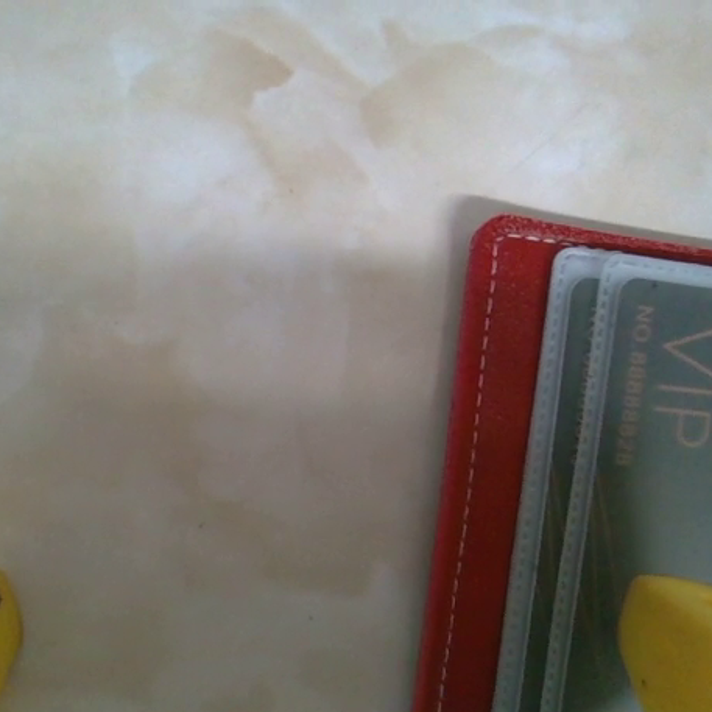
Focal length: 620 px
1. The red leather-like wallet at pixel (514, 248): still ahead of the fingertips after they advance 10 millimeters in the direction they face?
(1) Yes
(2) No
(1) Yes
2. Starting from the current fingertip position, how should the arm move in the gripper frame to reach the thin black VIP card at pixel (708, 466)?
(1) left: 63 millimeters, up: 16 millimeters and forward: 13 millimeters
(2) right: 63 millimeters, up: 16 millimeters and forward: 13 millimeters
(2) right: 63 millimeters, up: 16 millimeters and forward: 13 millimeters
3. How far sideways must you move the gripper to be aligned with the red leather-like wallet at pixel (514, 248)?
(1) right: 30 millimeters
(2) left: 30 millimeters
(1) right: 30 millimeters
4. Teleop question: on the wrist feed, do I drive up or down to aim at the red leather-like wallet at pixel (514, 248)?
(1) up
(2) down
(1) up
